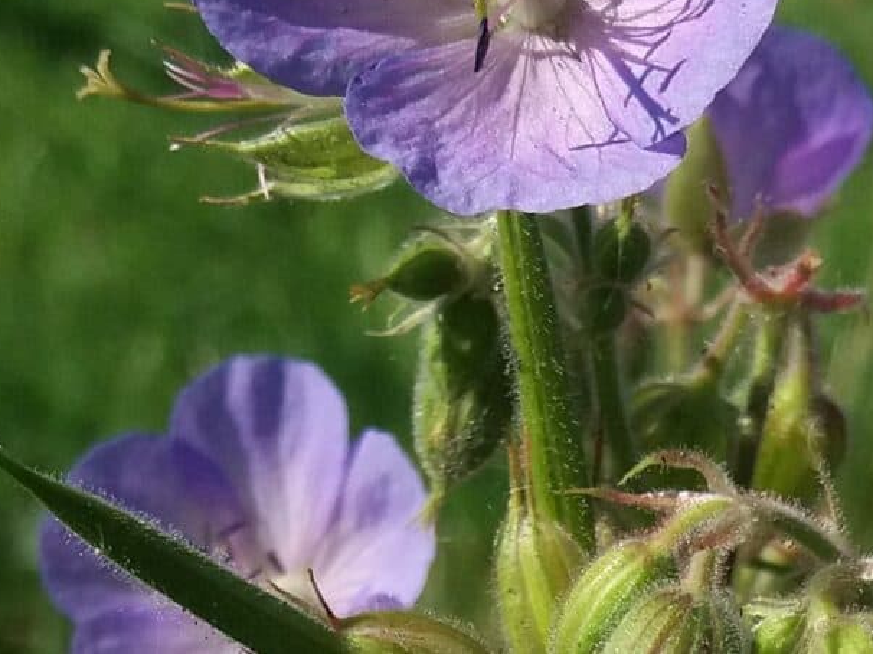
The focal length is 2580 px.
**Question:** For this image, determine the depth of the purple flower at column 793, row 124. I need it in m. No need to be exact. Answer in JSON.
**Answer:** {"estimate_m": 0.18}

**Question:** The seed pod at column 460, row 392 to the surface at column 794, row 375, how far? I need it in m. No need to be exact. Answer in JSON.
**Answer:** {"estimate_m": 0.02}

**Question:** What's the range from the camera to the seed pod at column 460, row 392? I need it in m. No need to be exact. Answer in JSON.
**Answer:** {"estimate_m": 0.15}

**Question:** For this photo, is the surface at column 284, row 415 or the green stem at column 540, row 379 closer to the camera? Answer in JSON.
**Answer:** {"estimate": "green stem at column 540, row 379"}

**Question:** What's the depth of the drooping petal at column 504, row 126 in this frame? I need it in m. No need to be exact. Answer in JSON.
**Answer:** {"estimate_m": 0.14}

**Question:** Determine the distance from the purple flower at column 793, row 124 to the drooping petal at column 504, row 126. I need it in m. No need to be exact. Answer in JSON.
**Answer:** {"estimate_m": 0.04}

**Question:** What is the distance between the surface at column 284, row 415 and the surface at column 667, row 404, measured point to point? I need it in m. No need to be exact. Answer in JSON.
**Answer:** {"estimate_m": 0.04}

